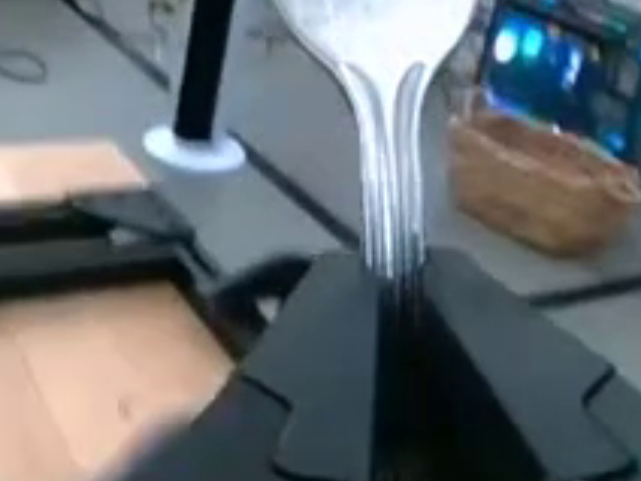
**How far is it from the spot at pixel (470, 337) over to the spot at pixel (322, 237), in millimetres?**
Approximately 2449 mm

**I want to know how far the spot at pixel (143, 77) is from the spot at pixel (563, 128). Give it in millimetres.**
Approximately 1383 mm

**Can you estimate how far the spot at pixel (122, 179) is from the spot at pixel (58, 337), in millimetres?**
Approximately 180 mm

